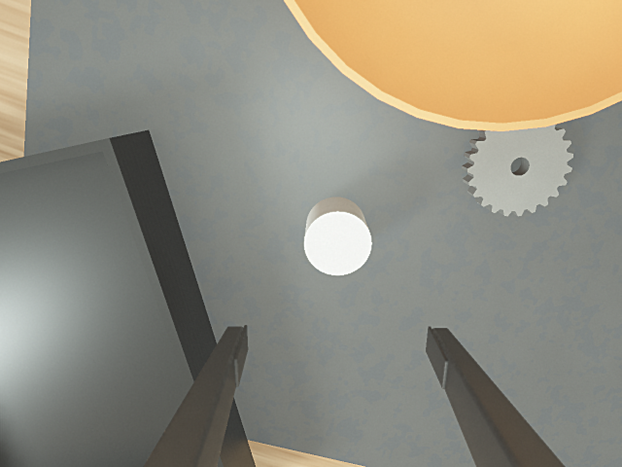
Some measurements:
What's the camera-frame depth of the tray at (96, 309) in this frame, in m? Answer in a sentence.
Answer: The tray at (96, 309) sits 0.254 metres from the camera.
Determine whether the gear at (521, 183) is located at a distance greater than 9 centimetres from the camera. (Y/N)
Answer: Y
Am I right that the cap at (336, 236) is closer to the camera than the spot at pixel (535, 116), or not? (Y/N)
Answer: N
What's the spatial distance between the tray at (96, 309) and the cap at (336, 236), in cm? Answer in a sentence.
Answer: The actual distance between the tray at (96, 309) and the cap at (336, 236) is close to 15.6 centimetres.
